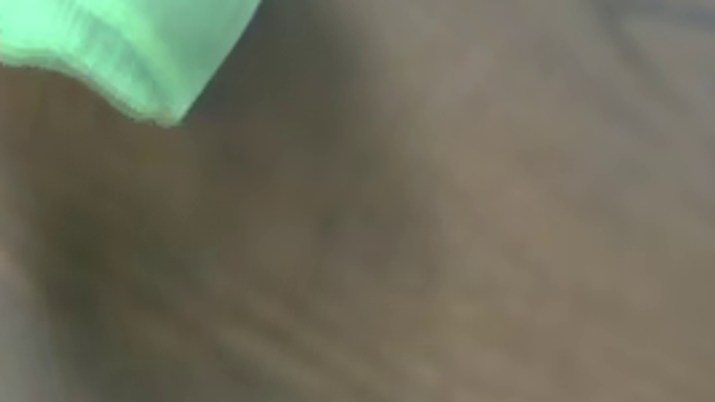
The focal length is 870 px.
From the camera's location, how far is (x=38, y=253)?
0.991 feet

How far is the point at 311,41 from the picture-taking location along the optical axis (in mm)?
378

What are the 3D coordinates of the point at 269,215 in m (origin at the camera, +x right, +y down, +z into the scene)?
(-0.036, 0.006, 0.350)

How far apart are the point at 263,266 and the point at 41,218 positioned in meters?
0.089

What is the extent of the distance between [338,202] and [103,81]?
11.4 centimetres

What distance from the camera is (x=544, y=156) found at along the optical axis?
42.6cm

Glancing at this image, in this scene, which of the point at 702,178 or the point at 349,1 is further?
the point at 702,178

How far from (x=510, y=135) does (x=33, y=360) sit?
0.783 ft

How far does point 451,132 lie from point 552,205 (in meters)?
0.061

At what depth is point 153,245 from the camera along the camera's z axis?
32.4 centimetres

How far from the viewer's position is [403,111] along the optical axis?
393 mm

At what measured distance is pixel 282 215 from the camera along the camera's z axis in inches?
13.88

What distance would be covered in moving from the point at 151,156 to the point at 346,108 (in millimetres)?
92

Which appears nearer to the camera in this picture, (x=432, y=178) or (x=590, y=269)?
(x=432, y=178)

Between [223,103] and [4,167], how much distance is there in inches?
3.64

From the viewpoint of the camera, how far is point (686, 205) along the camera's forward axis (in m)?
0.464

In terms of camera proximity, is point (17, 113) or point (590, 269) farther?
point (590, 269)

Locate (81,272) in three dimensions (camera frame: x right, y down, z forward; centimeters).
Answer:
(-10.1, 2.6, 30.8)

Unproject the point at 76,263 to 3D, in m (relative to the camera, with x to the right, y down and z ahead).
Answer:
(-0.103, 0.023, 0.308)

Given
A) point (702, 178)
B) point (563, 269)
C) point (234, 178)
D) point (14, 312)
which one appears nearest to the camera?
point (14, 312)

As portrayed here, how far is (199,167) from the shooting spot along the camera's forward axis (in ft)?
1.116

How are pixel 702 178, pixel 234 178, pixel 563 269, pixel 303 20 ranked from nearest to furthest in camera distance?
pixel 234 178
pixel 303 20
pixel 563 269
pixel 702 178

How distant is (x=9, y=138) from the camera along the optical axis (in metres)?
0.305
